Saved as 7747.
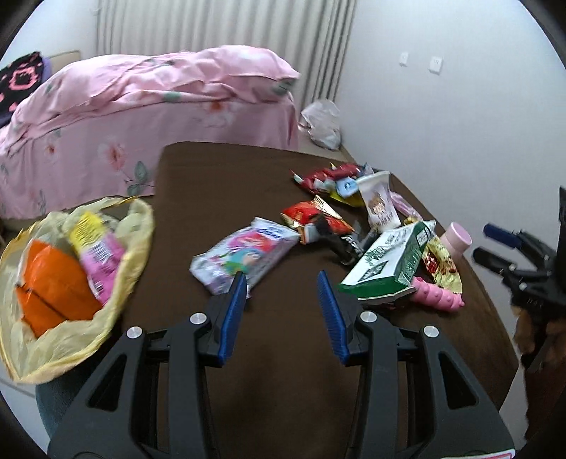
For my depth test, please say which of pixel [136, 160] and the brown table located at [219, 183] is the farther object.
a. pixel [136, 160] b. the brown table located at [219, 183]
a
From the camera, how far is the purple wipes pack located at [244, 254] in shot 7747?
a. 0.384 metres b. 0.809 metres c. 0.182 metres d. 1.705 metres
c
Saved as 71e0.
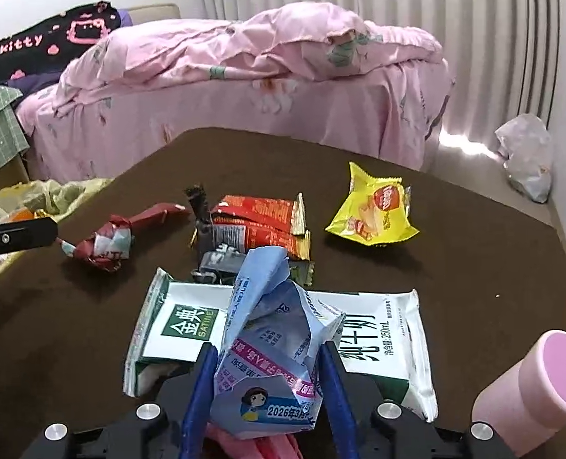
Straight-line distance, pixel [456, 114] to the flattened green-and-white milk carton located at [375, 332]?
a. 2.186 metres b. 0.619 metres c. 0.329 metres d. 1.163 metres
a
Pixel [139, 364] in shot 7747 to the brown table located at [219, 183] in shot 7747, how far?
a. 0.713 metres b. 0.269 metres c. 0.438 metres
b
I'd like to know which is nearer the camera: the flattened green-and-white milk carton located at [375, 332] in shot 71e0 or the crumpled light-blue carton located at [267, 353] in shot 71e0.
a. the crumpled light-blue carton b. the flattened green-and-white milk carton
a
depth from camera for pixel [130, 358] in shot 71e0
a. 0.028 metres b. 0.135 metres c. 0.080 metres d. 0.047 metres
b
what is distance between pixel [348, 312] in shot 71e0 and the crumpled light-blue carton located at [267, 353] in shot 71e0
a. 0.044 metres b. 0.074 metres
b
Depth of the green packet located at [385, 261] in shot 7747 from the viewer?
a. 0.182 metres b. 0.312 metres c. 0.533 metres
a
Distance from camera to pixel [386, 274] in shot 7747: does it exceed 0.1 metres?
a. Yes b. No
a
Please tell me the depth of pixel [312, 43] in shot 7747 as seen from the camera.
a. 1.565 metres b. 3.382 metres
a
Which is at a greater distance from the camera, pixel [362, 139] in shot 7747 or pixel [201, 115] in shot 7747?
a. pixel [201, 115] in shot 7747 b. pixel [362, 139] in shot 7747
b
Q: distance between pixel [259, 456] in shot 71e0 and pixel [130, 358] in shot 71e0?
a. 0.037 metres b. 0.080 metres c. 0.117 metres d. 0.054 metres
b
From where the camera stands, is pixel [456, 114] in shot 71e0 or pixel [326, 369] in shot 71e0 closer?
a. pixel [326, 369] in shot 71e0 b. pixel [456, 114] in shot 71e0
a
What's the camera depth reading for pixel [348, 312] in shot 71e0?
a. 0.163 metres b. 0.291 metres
a
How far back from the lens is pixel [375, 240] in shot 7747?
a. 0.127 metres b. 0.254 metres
b
